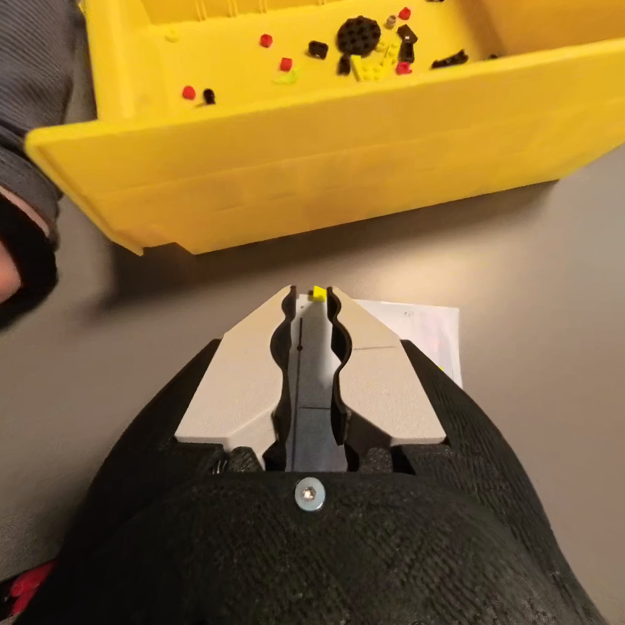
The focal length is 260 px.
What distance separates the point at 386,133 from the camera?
3.67 inches

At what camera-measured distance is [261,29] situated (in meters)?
0.20

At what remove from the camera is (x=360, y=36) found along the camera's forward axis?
19.5 cm

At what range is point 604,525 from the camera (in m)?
0.15

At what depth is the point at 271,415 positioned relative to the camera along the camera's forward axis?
0.07 meters

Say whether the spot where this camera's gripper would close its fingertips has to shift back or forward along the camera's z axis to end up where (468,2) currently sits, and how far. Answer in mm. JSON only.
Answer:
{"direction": "forward", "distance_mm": 62}

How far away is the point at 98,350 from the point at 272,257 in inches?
4.62

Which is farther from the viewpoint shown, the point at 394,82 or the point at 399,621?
the point at 394,82

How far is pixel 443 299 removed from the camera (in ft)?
0.56

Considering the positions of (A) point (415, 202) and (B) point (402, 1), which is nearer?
(A) point (415, 202)

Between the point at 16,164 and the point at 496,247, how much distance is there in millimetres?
282

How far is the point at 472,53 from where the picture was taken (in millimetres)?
206

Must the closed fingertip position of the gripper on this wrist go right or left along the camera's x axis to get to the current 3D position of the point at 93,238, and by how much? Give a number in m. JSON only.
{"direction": "left", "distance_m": 0.139}

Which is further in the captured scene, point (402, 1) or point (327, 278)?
point (402, 1)

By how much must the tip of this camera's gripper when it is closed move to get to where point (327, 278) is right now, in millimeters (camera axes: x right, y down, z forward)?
(10, -8, 16)

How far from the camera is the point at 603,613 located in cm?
14.0

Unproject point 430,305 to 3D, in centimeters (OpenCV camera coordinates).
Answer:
(7.6, -0.4, 16.8)

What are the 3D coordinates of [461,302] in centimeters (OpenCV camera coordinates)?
(9.7, -0.7, 17.0)

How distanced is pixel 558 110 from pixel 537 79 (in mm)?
33

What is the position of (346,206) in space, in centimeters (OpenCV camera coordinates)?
(1.9, -5.9, 14.7)

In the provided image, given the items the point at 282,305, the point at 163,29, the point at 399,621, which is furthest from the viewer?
the point at 163,29

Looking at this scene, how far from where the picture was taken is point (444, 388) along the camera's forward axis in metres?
0.08

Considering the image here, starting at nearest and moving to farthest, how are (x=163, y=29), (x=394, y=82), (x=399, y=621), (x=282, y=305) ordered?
(x=399, y=621) → (x=394, y=82) → (x=282, y=305) → (x=163, y=29)

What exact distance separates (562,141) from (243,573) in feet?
0.68

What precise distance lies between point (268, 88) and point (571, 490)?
0.32 metres

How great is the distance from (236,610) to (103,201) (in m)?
0.12

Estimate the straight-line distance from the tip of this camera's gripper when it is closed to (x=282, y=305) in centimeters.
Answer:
4.1
